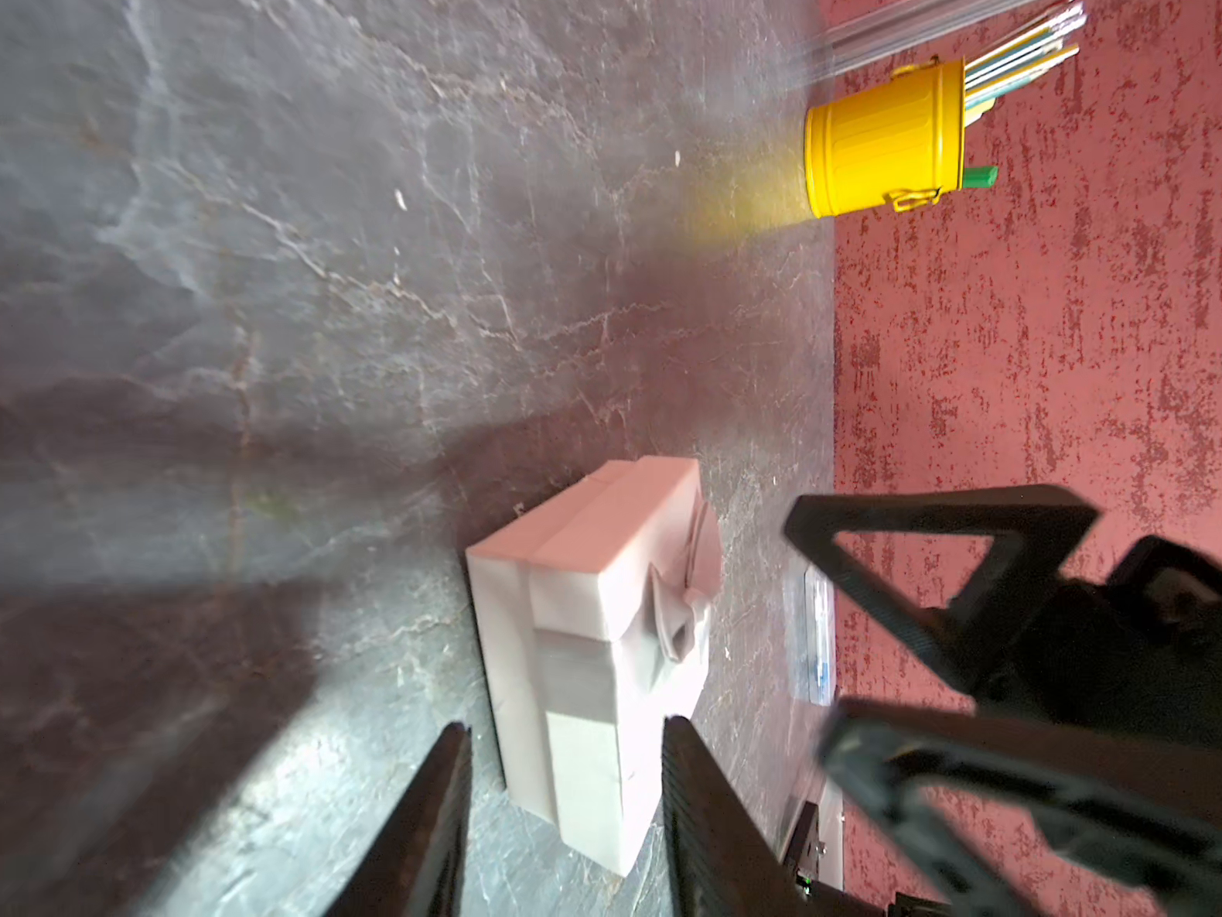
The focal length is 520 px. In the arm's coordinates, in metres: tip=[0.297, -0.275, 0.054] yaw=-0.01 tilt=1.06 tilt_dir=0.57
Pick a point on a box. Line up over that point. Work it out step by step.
Box: pixel (596, 579)
Where the gripper would land: (412, 689)
Offset right in the image ≈ 0.013 m
Offset up in the image ≈ 0.025 m
Image right, in the arm's axes = (cos(yaw), sin(yaw)) = (cos(-0.01), sin(-0.01)) = (1.000, -0.010)
Image up, in the arm's axes = (-sin(yaw), cos(yaw)) = (0.010, 1.000)
Move = offset right × image right + offset up × image up = 0.013 × (1.000, -0.010) + 0.025 × (0.010, 1.000) = (0.013, 0.025) m
Goal = tip + move = (0.297, -0.275) + (0.013, 0.025) = (0.310, -0.250) m
Length of the move = √(0.013² + 0.025²) = 0.028 m
Lined up already (within 0.02 m)? 0.028 ≥ 0.02, so no
